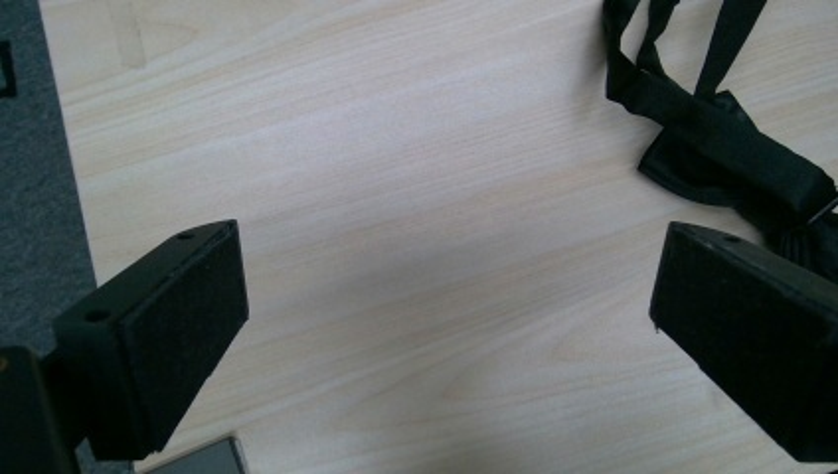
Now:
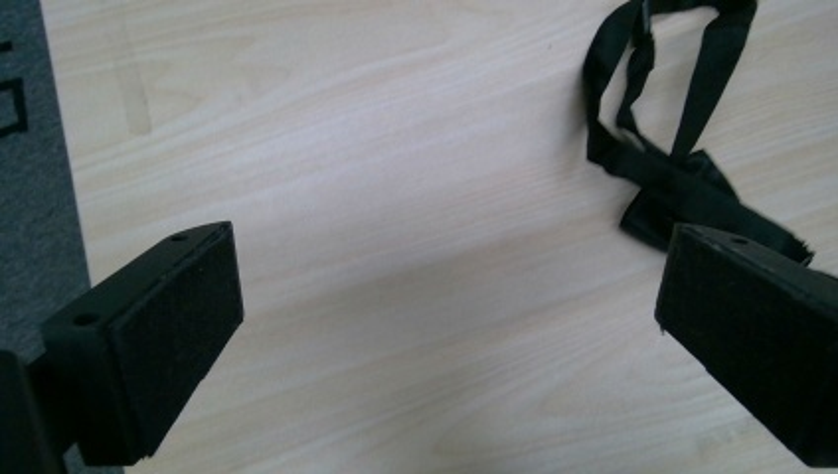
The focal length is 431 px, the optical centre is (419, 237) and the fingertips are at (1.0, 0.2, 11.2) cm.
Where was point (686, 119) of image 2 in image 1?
[710, 60]
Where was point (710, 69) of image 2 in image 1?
[737, 9]
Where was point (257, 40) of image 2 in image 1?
out of view
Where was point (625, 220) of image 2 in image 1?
[643, 163]
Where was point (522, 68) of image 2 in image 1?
[539, 4]
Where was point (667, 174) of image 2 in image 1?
[690, 113]
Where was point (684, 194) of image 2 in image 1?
[708, 132]
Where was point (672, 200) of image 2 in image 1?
[696, 138]
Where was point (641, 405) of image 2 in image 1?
[657, 352]
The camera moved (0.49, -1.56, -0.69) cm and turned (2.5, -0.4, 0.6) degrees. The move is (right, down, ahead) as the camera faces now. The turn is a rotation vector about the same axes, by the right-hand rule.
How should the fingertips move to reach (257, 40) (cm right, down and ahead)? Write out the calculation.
In image 1: out of view, so can't triangulate
Depth ≈ 19.2 cm
Right of the camera = (x − centre x) × depth / focal length = (257 − 419) × 19.2 / 431 = -7.2 cm
Down from the camera = (y − centre y) × depth / focal length = (40 − 237) × 19.2 / 431 = -8.8 cm
Offset = (right, down, depth) − fingertips = (-7.2, -8.8, 19.2) − (1.0, 0.2, 11.2) = (-8.2, -9.0, 8.0) cm
Between the fingers? no
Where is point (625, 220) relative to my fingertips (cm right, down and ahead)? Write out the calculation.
In image 1: (643, 163)
Lens distortion: small
Without the rotation = (643, 163) rotated by (-2.5, 0.4, -0.6) degrees = (645, 180)
Parallax in y = 180 − 220 = -40 px
Pixels from centre = 180 − 237 = -57 px
Depth = (focal length × move down − pixels from centre × move ahead) / parallax = (431 × (-1.56) − (-57) × (-0.69)) / (-40) = (-672.36 − 39.33) / (-40) = -711.69 / (-40) = 17.8 cm
Right of the camera = (x − centre x) × depth / focal length = (625 − 419) × 17.8 / 431 = 8.5 cm
Down from the camera = (y − centre y) × depth / focal length = (220 − 237) × 17.8 / 431 = -0.7 cm
Offset = (right, down, depth) − fingertips = (8.5, -0.7, 17.8) − (1.0, 0.2, 11.2) = (7.5, -0.9, 6.6) cm
Between the fingers? no
